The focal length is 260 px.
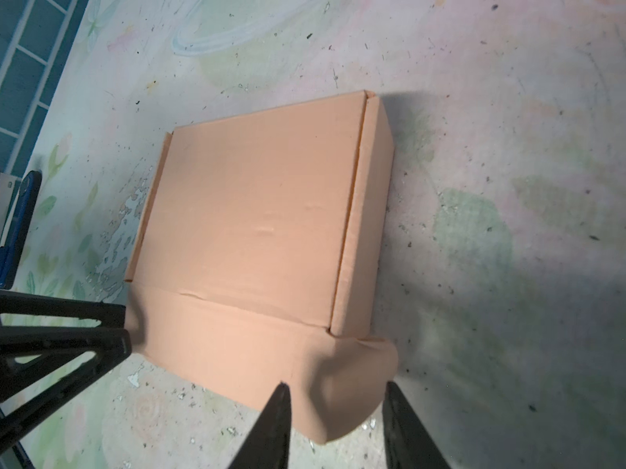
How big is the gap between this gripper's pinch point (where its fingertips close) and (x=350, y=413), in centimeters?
1.9

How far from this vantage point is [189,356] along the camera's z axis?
0.466 ft

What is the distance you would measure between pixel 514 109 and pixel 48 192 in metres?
0.536

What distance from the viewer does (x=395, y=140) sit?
156 millimetres

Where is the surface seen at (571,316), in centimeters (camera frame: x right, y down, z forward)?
(10.7, 3.1, 10.0)

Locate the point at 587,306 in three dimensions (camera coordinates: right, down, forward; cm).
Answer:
(11.2, 2.7, 9.9)

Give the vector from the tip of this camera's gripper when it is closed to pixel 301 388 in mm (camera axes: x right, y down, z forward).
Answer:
(-10, 3, 12)

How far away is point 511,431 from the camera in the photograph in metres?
0.101

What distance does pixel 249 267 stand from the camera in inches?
5.18

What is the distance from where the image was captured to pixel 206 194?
162mm

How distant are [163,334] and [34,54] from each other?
61.3cm

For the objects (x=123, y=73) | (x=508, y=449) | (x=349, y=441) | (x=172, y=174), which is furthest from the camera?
(x=123, y=73)

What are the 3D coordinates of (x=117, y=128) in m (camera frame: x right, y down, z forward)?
(-0.229, -0.116, 0.336)

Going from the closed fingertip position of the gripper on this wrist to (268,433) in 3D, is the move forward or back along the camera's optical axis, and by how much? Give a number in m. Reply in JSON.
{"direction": "back", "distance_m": 0.022}

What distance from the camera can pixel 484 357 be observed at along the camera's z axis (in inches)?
4.38

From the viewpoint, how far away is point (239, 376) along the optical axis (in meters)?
0.123

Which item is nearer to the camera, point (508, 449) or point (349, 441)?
point (508, 449)

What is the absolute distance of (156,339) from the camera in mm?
159

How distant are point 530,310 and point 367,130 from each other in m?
0.102

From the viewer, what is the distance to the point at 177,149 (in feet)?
0.622

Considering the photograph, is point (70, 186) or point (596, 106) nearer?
point (596, 106)

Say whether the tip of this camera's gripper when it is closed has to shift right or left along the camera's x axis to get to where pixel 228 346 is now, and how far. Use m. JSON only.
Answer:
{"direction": "left", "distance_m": 0.046}

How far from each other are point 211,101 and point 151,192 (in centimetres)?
11.1

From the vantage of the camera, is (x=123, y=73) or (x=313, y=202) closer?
(x=313, y=202)

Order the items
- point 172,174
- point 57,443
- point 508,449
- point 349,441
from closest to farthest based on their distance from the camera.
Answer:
point 508,449 → point 349,441 → point 172,174 → point 57,443

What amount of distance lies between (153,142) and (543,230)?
1.085 feet

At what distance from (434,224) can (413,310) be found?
43mm
